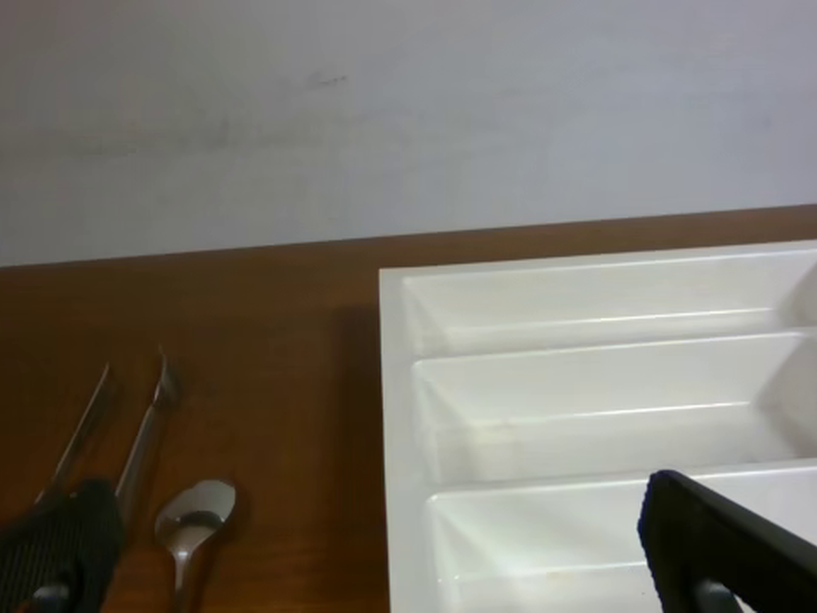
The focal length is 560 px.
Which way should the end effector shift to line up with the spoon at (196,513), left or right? Left
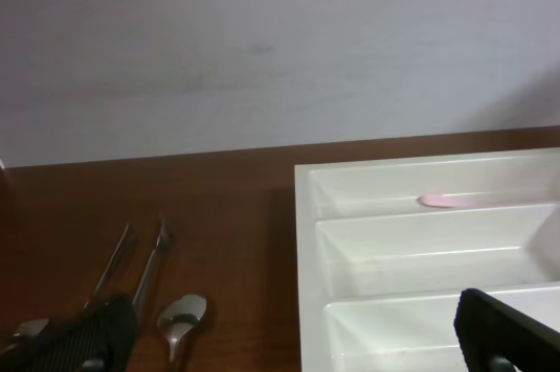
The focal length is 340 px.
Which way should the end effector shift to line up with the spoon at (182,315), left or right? Left
